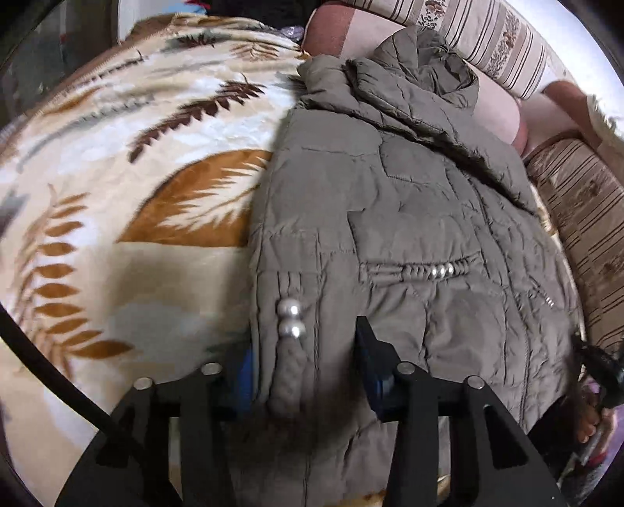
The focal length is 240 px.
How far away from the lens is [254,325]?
102 millimetres

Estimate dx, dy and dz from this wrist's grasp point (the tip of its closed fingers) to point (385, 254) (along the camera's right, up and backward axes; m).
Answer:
(0.050, 0.039, -0.022)

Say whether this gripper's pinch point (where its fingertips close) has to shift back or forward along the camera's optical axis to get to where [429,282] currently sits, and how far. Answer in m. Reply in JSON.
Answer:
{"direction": "forward", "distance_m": 0.026}

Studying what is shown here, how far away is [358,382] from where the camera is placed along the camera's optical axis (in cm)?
10.0

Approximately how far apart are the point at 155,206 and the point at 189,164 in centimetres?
5.3

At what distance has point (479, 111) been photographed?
478 mm

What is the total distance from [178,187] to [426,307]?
0.203 metres

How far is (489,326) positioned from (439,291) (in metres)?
0.056

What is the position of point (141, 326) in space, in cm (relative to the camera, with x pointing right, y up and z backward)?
(-10.0, -3.9, -11.3)

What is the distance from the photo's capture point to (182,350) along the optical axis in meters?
0.116

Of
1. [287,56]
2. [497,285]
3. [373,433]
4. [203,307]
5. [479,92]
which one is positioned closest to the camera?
[373,433]

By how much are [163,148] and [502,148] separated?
52.5cm

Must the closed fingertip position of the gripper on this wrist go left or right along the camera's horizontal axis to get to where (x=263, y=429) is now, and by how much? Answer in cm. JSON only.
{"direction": "left", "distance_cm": 2.1}

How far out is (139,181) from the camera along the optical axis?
153 millimetres

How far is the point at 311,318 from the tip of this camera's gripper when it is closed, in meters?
0.024

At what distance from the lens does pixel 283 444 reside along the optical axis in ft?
0.279

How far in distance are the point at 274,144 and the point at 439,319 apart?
21.8 cm

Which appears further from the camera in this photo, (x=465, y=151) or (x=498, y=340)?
(x=465, y=151)

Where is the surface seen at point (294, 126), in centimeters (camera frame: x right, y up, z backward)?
(-1.5, 12.8, -20.3)

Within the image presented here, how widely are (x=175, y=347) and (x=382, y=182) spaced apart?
19.6 centimetres

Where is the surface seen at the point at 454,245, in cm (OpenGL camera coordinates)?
(12.2, 1.3, -17.7)

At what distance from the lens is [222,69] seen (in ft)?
0.853

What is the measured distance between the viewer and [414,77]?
357 mm

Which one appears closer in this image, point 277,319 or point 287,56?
point 277,319

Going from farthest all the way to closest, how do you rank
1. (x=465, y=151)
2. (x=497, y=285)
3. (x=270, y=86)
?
(x=270, y=86) > (x=465, y=151) > (x=497, y=285)

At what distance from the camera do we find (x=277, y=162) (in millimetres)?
172
